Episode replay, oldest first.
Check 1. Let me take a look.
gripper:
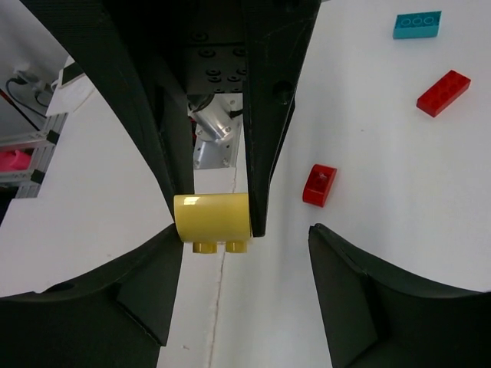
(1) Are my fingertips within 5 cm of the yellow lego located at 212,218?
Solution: yes
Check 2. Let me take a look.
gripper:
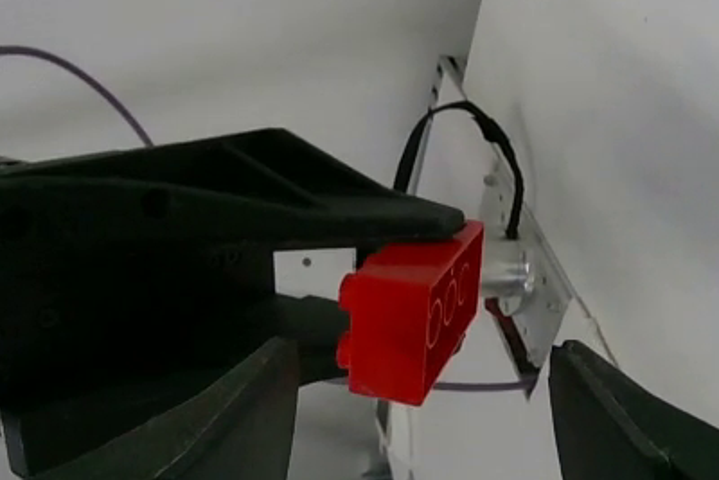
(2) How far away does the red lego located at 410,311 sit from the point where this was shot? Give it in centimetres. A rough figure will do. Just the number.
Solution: 17
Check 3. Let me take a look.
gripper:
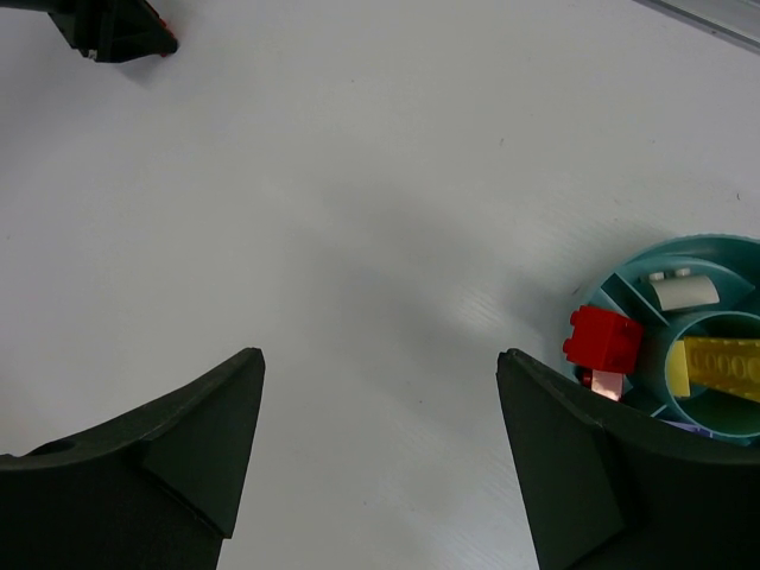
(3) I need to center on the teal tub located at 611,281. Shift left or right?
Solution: right
